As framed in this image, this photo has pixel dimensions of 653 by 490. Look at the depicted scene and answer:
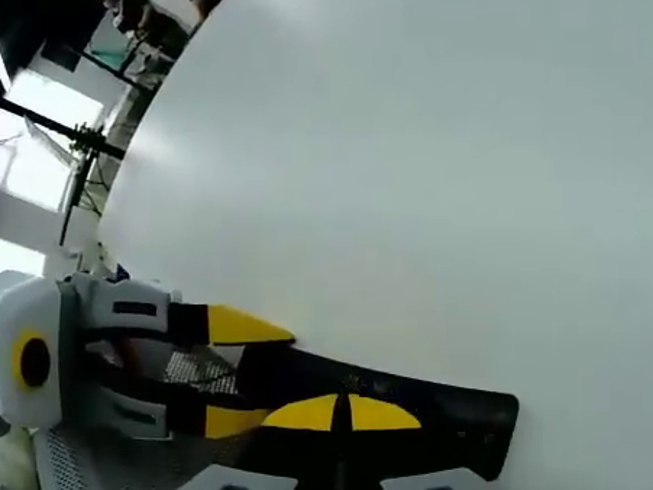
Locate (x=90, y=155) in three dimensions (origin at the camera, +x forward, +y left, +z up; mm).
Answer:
(613, 634, 240)

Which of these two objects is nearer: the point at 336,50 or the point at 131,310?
the point at 131,310

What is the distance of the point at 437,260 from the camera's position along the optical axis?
0.140m

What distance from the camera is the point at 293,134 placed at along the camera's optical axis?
237mm

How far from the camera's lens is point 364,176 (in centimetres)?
18.1

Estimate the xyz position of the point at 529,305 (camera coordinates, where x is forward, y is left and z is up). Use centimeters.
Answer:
(10.8, -8.7, -2.6)

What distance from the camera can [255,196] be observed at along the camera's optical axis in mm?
241

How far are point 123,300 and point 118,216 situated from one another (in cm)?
54.1

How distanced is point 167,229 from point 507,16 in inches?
15.89

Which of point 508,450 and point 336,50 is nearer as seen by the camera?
point 508,450

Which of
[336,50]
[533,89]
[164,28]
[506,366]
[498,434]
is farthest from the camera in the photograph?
[164,28]

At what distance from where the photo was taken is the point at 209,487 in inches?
1.79

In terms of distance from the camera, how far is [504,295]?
11.7 centimetres

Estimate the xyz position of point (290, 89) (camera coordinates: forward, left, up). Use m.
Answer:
(0.264, 0.036, 0.149)

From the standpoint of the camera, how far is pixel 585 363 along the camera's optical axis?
85 millimetres

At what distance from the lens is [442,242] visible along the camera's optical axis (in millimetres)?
141

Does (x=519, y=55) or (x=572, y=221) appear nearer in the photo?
(x=572, y=221)

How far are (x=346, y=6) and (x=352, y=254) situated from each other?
11.31 inches

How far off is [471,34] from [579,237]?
16.0 centimetres

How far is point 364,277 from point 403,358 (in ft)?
0.157

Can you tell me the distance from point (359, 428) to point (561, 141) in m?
0.155

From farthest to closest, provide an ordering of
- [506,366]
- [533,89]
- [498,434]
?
[533,89] → [506,366] → [498,434]

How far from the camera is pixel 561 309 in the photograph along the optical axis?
0.099 meters
